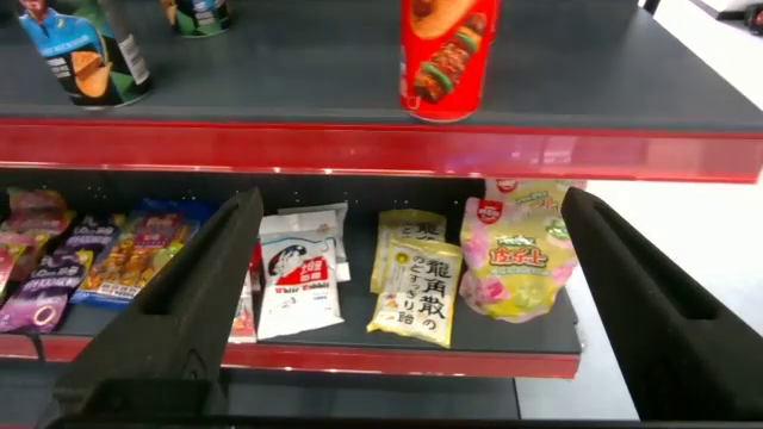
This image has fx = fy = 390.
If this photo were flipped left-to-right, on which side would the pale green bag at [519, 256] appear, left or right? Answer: Left.
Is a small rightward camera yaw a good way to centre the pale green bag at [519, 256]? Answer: Yes.
